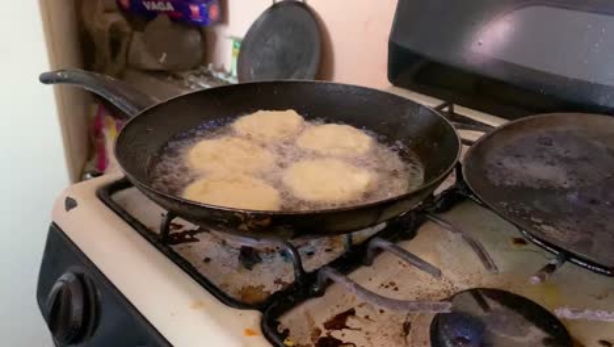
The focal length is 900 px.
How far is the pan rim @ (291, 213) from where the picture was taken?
65.9 cm.

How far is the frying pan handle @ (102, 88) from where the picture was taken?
83.9 cm.

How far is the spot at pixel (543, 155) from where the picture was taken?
81.8 cm.

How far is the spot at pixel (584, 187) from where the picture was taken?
77.6 cm.

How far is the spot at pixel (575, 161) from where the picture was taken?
81.2 cm.

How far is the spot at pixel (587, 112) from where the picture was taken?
89.2 cm.

